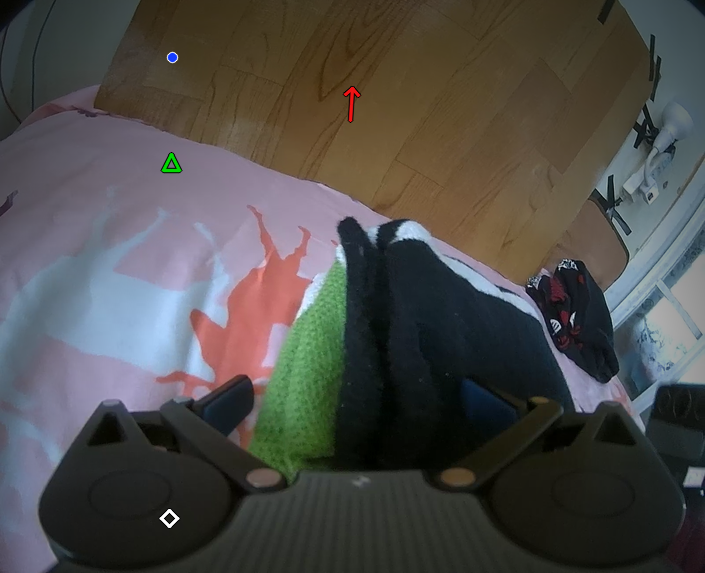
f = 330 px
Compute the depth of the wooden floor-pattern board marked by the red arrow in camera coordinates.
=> roughly 334 millimeters
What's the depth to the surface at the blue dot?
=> roughly 252 millimeters
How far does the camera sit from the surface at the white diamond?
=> roughly 42 millimeters
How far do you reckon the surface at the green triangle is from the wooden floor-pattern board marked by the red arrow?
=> roughly 225 millimeters
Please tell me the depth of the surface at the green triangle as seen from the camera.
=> roughly 256 millimeters
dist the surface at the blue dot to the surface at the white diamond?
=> roughly 425 millimeters
